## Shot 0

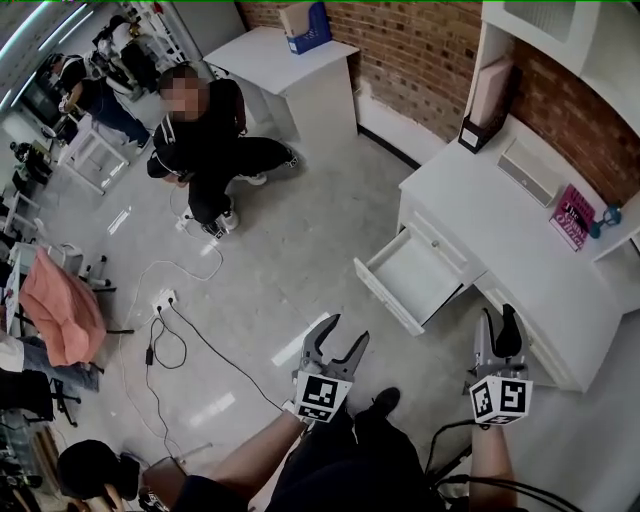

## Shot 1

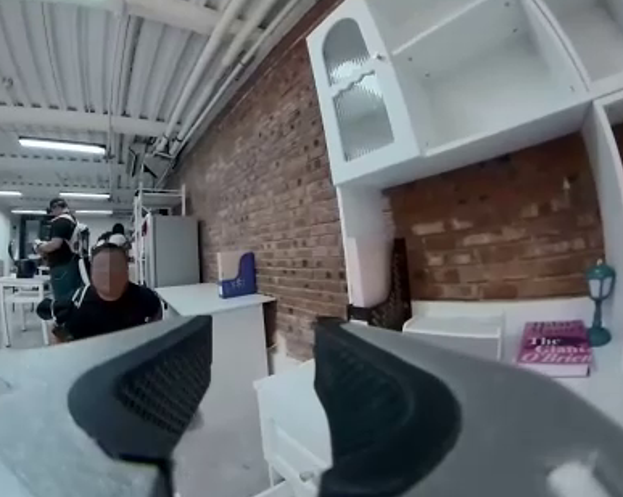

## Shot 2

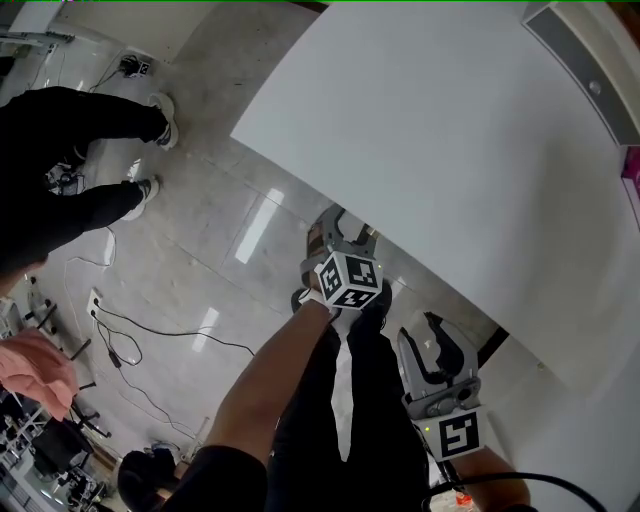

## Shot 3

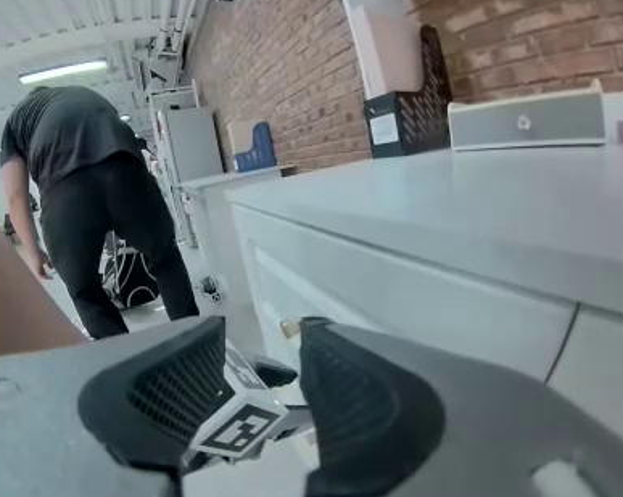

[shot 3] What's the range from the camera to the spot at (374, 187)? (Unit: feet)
0.7 feet.

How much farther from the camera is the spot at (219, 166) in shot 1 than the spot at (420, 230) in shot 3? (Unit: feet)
6.7 feet.

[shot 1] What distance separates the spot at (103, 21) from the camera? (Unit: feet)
2.9 feet.

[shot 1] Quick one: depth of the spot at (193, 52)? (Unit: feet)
5.1 feet.

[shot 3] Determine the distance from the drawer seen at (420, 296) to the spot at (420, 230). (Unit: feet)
0.1 feet.

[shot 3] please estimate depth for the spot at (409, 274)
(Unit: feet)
0.4 feet.

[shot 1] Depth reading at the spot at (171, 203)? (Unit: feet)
9.4 feet.

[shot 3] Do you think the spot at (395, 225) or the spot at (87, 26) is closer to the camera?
The spot at (395, 225).

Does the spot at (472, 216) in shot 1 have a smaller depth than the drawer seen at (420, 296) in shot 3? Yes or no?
No.

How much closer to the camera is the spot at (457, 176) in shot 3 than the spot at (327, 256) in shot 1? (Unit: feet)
3.5 feet.

